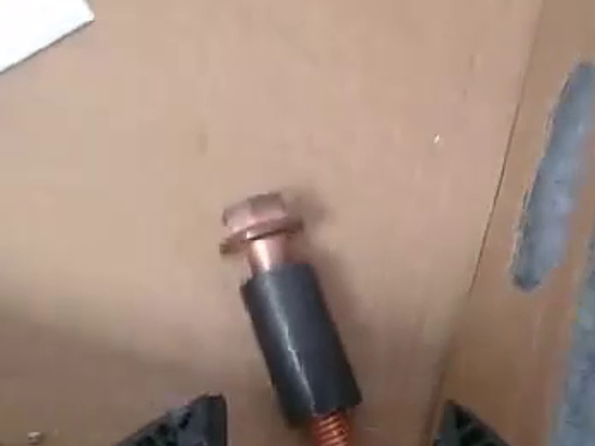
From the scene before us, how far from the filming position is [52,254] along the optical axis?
19.2cm

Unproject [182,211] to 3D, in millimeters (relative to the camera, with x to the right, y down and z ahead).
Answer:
(-29, -3, 196)

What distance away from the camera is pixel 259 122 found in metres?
0.204

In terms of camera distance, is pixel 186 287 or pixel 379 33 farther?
pixel 379 33

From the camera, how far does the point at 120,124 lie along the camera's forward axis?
20.2 cm

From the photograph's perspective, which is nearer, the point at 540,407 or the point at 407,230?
the point at 540,407

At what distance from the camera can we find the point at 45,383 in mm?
182

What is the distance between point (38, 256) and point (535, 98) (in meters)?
0.128

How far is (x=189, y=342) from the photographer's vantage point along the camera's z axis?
0.610 ft

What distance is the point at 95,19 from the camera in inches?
8.29

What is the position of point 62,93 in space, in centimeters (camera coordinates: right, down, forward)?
(-6.1, -3.3, 20.4)

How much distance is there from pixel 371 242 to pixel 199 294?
45 millimetres

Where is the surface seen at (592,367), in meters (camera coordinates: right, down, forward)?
(0.073, 0.036, 0.189)

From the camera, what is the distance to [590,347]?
0.190 m

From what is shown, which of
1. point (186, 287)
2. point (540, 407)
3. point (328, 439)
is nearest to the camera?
point (540, 407)

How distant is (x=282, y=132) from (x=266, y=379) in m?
0.064

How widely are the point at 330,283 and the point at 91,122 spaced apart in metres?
0.074

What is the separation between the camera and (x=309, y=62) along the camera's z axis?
20.9 centimetres

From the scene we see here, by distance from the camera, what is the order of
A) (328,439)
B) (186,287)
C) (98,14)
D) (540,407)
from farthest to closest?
(98,14), (186,287), (328,439), (540,407)

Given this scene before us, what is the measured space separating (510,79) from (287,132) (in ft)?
0.198

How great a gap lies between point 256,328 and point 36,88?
0.286ft

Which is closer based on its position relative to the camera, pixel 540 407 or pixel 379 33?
pixel 540 407

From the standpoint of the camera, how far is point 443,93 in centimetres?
20.7
